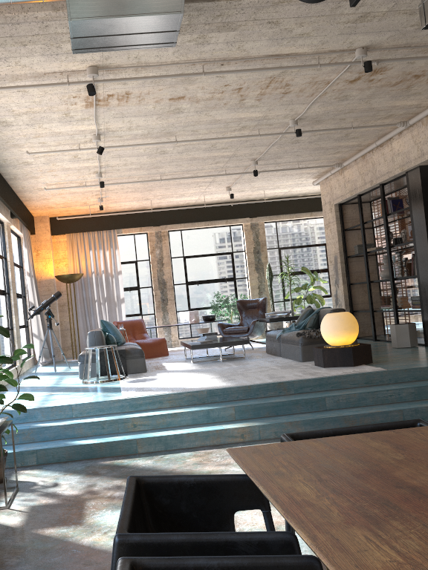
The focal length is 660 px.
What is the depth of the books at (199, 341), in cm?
1047.7
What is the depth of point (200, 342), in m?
10.470
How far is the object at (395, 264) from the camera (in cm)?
1131.4
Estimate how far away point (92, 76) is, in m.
6.066
